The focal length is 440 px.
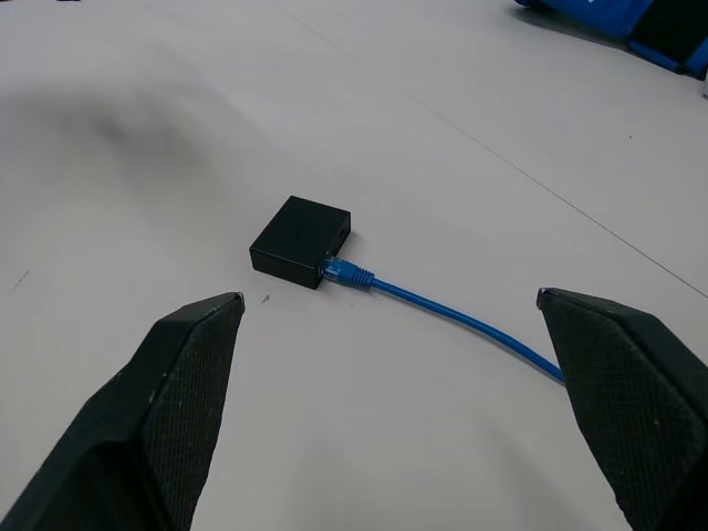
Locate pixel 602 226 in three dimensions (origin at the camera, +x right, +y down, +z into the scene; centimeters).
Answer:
(17.3, -2.7, 29.5)

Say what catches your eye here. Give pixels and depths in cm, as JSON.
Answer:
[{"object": "box", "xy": [300, 239], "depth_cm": 24.7}]

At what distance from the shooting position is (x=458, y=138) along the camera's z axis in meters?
0.363

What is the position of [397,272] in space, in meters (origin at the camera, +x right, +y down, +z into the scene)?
(0.029, 0.004, 0.253)

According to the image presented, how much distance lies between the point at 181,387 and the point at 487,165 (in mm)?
318

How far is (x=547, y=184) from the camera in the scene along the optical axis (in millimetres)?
324

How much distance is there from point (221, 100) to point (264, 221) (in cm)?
17.5

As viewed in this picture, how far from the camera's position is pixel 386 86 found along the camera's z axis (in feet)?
1.384

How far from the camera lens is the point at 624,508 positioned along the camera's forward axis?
72 millimetres

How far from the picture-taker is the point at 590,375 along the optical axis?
8.2 cm

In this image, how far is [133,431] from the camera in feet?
0.187

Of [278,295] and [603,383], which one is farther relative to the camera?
[278,295]

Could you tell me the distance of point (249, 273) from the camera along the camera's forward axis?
0.253 metres

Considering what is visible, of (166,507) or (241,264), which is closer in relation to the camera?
(166,507)

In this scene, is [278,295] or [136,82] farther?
[136,82]

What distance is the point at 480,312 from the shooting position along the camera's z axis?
23.3 cm

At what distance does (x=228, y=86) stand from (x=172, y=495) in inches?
16.22

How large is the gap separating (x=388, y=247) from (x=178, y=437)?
0.211 meters
